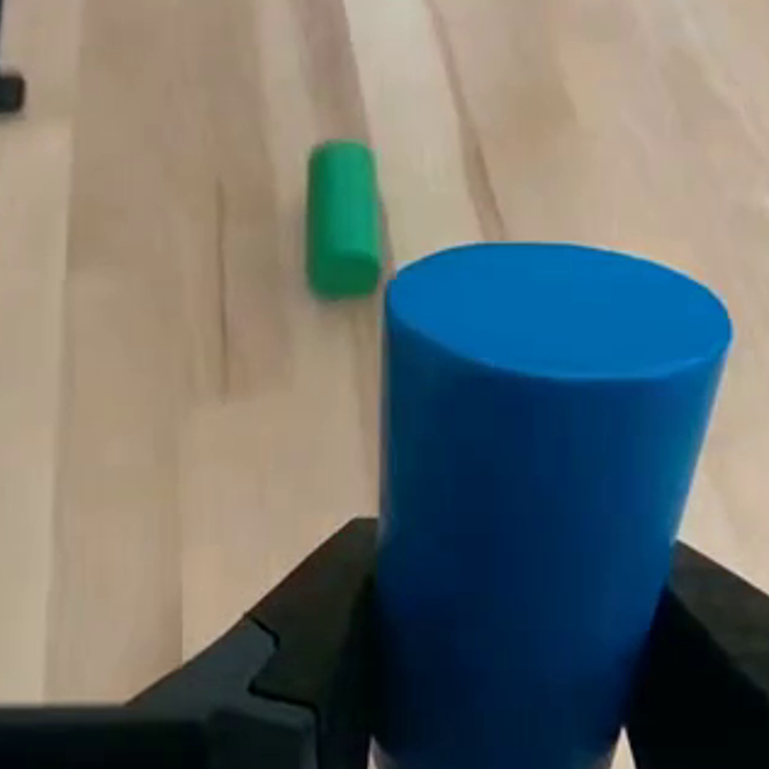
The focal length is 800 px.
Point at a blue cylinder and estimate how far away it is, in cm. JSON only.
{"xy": [553, 341], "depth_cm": 6.5}
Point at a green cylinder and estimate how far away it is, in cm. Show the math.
Pixel: (344, 173)
Edges: (307, 220), (378, 220)
Apparent size = 378 - 307 = 71 px
True size ≈ 2.8 cm
Distance = focal length · true size / apparent size = 800 · 2.8 / 71 = 31.5 cm
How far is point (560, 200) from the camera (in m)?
0.340
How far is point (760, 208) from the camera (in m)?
0.330
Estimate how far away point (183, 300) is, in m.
0.332
